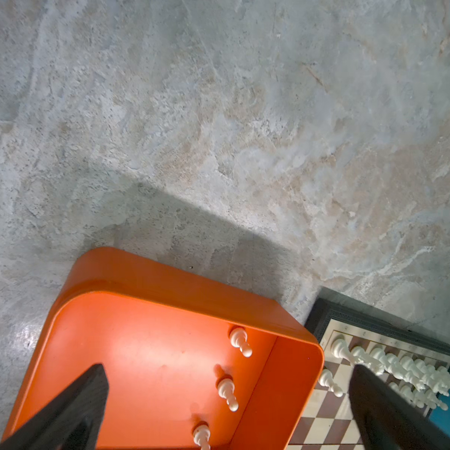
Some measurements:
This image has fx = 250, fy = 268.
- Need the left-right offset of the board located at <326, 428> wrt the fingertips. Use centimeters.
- My estimate is 11.4 centimeters right.
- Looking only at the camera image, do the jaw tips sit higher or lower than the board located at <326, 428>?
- In the camera image, the jaw tips appear higher than the board located at <326, 428>.
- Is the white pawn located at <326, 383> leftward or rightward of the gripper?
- Right, as far as I can tell.
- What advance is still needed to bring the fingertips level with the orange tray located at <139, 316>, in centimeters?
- Still 8.2 centimeters.
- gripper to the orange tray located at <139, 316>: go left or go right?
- For the orange tray located at <139, 316>, it's left.
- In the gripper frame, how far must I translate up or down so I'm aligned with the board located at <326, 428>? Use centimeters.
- The up/down move of the end effector in its own frame that lines it up with the board located at <326, 428> is 22.6 centimeters down.
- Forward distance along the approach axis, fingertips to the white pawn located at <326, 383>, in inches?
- 3.9 inches more.
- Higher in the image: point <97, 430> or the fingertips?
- The fingertips are higher in the image.
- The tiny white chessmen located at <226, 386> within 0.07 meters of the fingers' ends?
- No.
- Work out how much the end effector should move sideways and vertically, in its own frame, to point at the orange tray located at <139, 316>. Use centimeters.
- In the gripper's own frame, pointing the fingers straight at the orange tray located at <139, 316> calls for a shift of 6.4 centimeters left and 5.0 centimeters down.
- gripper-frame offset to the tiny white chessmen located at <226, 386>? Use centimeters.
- The gripper should go 0.1 centimeters right, 12.9 centimeters down and 8.3 centimeters forward.
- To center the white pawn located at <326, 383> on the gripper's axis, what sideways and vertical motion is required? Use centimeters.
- The in-plane displacement from the gripper axis to the white pawn located at <326, 383> amounts to 10.1 centimeters right and 15.2 centimeters down.
